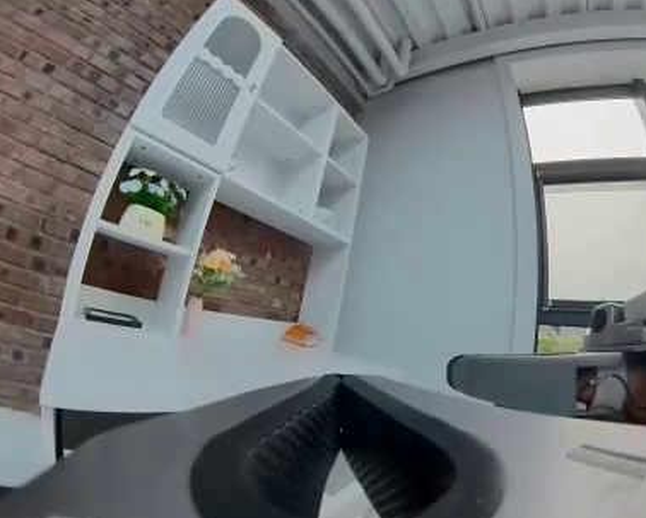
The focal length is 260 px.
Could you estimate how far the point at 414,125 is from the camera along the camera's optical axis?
1614mm

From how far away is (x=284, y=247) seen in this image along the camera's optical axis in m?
1.363

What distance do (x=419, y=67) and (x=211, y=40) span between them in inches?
64.19

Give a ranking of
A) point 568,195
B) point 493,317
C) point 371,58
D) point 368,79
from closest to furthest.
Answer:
point 493,317
point 568,195
point 371,58
point 368,79

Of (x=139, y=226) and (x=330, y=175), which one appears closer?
(x=139, y=226)

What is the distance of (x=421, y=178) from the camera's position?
4.803 feet

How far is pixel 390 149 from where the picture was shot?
167.8cm

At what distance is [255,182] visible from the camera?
112.3 cm

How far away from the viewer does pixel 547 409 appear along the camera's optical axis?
9.9 cm

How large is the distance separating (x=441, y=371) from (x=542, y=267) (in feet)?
2.589

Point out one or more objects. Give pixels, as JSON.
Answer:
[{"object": "window", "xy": [597, 248]}]

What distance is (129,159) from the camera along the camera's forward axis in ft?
2.154

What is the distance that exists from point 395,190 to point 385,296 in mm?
669

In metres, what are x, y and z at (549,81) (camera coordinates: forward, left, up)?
(1.210, -1.580, 1.262)

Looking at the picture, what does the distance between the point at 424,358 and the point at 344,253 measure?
655 mm

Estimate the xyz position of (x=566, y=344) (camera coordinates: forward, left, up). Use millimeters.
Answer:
(1010, -1282, -467)

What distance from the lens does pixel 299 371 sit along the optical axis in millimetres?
687

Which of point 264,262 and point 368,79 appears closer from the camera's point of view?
point 264,262
